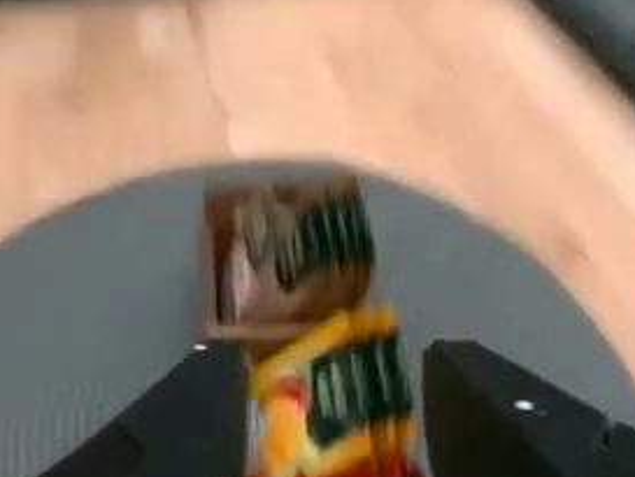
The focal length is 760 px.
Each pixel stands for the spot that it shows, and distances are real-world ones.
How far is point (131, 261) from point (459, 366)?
35.9 cm

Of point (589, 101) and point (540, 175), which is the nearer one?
point (540, 175)

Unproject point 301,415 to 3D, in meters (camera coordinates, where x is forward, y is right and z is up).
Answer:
(0.311, -0.007, -0.072)

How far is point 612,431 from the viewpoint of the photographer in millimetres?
77

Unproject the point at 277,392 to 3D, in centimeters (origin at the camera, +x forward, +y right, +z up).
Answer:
(32.5, -1.8, -6.6)

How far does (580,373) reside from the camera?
403mm

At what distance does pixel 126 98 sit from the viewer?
539 millimetres

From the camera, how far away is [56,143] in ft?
1.640

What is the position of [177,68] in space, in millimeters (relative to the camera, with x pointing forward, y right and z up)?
(570, -108, 130)

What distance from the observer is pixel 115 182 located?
477 mm

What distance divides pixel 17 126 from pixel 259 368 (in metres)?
0.282

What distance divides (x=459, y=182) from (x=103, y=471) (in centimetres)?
45.7

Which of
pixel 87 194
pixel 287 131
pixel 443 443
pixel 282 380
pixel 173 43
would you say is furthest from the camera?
pixel 173 43

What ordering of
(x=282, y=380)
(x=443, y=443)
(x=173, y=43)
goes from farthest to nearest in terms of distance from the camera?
(x=173, y=43) > (x=282, y=380) > (x=443, y=443)

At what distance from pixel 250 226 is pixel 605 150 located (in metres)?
0.293

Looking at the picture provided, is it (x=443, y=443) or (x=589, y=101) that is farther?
(x=589, y=101)

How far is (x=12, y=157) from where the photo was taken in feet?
1.597

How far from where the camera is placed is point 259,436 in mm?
314

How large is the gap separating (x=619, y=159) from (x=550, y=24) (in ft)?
0.585

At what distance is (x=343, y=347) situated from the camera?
1.064 ft

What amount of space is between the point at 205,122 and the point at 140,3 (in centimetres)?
17.8

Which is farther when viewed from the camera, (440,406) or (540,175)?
(540,175)

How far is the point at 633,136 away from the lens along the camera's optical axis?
1.826ft
